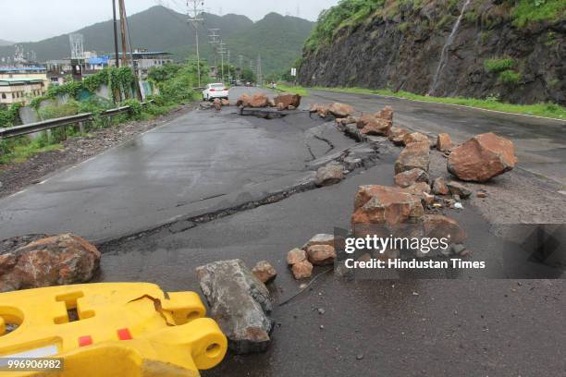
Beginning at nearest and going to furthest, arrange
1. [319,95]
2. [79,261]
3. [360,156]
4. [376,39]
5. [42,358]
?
[42,358] < [79,261] < [360,156] < [319,95] < [376,39]

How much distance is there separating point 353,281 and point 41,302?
8.34 ft

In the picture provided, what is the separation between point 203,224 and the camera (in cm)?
604

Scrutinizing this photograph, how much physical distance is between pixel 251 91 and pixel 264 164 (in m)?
47.1

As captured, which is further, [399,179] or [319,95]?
[319,95]

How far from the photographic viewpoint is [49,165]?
10719mm

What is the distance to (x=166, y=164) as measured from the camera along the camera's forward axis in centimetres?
1030

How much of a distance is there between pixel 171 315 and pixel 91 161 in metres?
8.84

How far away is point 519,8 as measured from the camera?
2489cm

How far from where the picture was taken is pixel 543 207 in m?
5.82

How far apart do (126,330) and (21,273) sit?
6.29ft

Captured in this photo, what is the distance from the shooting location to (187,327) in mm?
2918

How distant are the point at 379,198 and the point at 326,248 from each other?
2.48ft

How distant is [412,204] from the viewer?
4.57m

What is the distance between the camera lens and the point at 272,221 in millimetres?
6020

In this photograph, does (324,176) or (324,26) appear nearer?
(324,176)

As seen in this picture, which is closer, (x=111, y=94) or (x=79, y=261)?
(x=79, y=261)

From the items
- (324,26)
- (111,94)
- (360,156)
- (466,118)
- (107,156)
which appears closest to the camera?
(360,156)

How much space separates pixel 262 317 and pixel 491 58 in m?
27.2

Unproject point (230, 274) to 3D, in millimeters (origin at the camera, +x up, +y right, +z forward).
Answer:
(-689, -417, 3662)

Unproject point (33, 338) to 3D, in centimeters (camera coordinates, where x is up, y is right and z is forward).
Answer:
(-87, -144, 265)

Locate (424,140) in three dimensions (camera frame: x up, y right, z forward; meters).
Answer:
(0.96, 2.83, 9.23)

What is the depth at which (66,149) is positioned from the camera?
41.9ft
